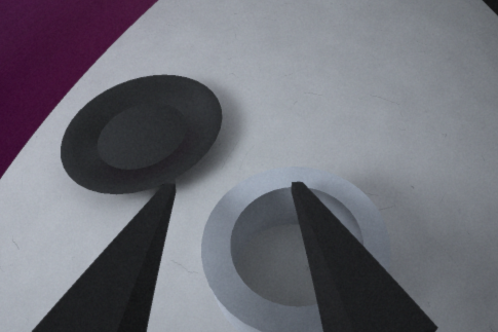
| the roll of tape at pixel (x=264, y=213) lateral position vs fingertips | 2.1 centimeters to the right. |
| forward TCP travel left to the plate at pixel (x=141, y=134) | 12.6 centimeters. |
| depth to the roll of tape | 21.1 centimeters. |
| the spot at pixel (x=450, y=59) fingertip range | 38.8 centimeters. |
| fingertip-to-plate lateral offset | 9.0 centimeters to the left. |
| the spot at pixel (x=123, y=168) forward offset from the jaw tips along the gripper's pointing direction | 8.7 centimeters. |
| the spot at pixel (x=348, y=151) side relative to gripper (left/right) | Right. |
